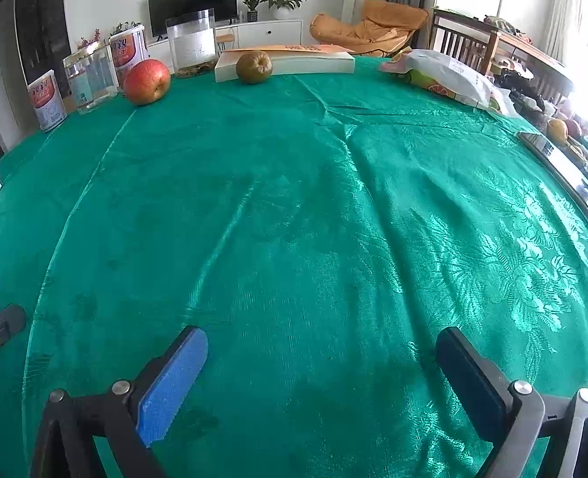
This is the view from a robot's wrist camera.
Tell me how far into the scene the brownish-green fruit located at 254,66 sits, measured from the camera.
295 millimetres
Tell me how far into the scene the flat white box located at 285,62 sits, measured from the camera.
331 millimetres
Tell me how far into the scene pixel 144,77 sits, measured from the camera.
270 millimetres
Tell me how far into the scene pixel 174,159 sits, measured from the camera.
209 millimetres
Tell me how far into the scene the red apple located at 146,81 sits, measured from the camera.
275 millimetres
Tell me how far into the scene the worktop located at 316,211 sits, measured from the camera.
163 millimetres
